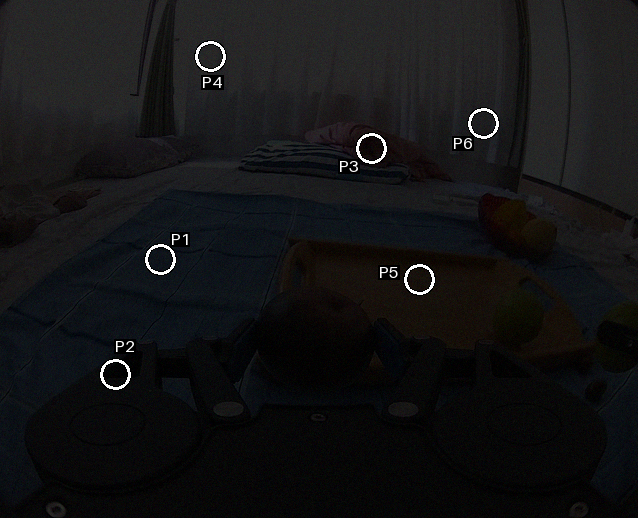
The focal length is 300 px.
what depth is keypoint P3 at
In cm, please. 116.5 centimeters
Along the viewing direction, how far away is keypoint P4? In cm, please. 139.0 centimeters
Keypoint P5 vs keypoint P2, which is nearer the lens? Keypoint P2
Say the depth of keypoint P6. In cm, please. 157.5 centimeters
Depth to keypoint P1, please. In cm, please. 37.8 centimeters
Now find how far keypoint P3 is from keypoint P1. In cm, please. 100.3 centimeters
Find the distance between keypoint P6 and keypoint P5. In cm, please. 174.1 centimeters
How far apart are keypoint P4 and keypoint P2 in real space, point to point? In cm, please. 185.9 centimeters
